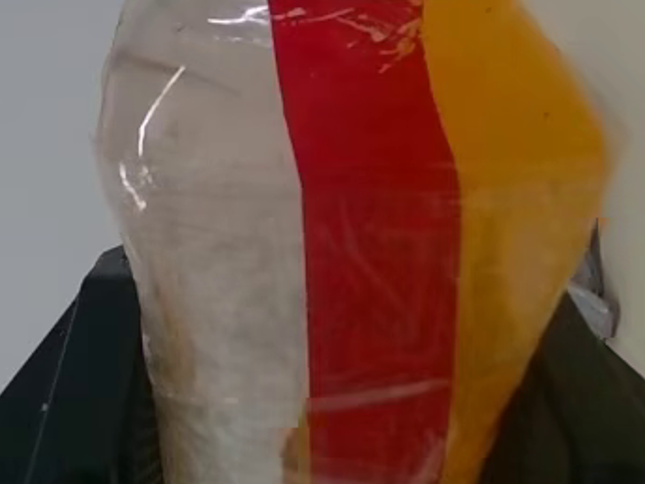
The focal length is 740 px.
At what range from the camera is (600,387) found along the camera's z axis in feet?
0.223

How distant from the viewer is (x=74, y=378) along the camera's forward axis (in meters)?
0.065

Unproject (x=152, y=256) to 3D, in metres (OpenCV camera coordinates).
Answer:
(-0.015, 0.001, 0.063)

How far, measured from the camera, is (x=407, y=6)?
0.198ft

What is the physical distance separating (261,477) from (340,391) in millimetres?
13

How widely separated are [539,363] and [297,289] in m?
0.024

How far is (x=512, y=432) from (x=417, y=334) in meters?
0.017

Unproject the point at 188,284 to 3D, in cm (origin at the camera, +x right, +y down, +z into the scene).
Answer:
(-1.1, 0.4, 6.2)

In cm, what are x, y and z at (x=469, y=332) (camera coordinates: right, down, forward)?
(1.2, 0.8, 6.4)

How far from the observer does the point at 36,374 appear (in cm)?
6.5

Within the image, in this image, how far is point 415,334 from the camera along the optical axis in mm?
63

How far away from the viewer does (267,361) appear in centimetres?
6.4

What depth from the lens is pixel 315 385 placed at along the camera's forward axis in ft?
0.212

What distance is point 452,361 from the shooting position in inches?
2.57

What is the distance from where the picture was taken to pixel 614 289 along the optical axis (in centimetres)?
46.6
